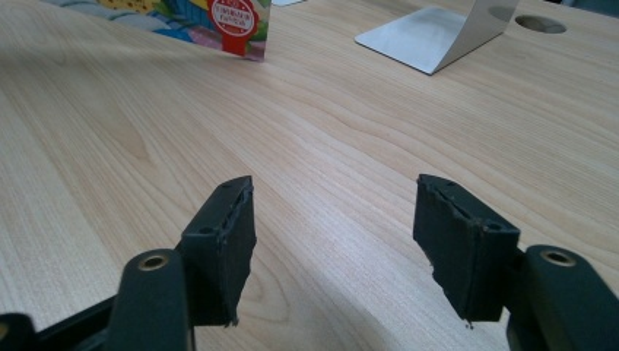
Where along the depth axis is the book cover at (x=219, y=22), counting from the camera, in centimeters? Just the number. 24.9
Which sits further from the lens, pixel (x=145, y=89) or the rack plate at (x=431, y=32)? rack plate at (x=431, y=32)
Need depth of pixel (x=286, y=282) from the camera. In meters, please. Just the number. 0.132
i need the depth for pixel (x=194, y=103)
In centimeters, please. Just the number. 21.6
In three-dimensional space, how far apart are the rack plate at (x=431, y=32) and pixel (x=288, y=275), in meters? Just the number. 0.277
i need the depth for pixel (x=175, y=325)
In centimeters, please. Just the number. 4.9
